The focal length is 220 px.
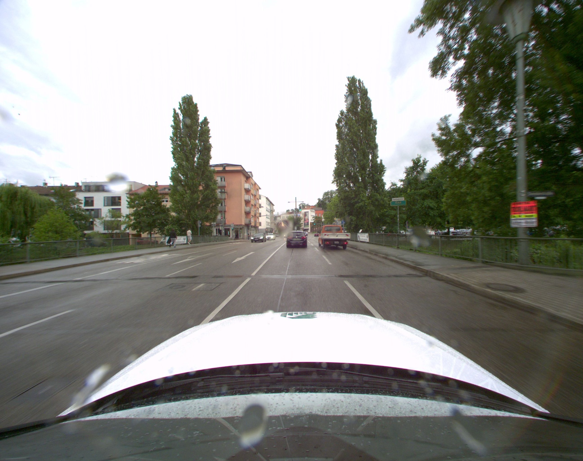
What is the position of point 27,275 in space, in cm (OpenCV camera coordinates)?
(-1031, 175, 837)

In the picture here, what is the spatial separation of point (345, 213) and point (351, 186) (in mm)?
4925

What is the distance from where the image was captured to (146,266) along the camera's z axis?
31.3 feet

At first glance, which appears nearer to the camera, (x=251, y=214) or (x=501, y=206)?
(x=501, y=206)

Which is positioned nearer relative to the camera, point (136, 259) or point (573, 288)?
point (573, 288)

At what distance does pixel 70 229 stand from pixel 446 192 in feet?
164

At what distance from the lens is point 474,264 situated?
782cm

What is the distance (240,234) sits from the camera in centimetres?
5321

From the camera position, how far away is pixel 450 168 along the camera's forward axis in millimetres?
11509

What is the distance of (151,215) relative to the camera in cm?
3978

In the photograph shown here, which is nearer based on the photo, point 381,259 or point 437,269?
point 437,269

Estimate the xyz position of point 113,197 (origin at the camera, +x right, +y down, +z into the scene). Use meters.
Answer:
(-43.32, -7.53, 51.91)

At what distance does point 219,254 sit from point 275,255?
3595 mm

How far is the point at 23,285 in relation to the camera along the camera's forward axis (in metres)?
6.69

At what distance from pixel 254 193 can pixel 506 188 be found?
58.6 metres

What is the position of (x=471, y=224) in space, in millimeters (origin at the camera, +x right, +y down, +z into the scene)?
(8303, -198, 10317)

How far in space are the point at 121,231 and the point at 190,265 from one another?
145 ft

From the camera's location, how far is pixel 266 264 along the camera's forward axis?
364 inches

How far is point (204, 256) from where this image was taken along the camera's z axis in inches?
498

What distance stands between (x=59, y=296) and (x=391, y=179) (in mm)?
42508

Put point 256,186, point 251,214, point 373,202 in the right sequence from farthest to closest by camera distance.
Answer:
point 256,186 > point 251,214 > point 373,202

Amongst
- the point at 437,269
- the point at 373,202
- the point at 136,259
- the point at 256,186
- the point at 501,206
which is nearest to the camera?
the point at 437,269

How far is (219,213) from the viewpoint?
169ft
